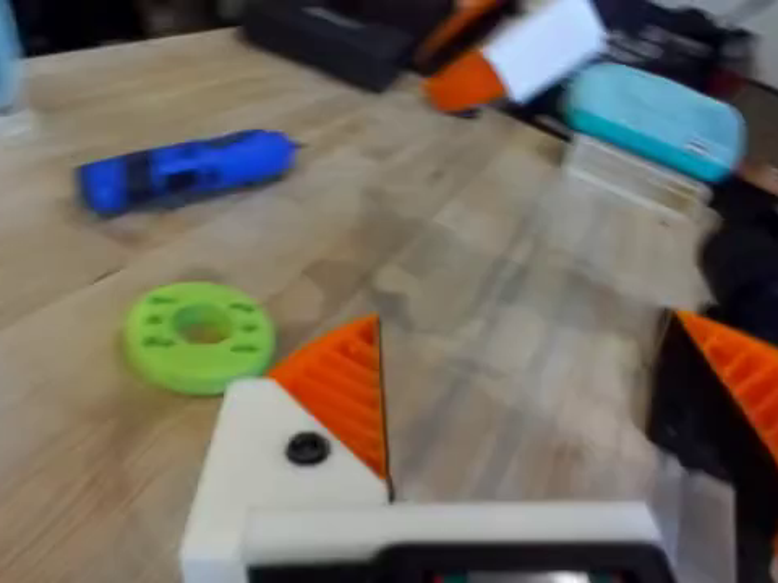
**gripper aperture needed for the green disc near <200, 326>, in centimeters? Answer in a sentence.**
The green disc near <200, 326> has a width of 8.7 cm.

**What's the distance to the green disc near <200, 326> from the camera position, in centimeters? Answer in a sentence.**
The range from the camera to the green disc near <200, 326> is 38.7 cm.

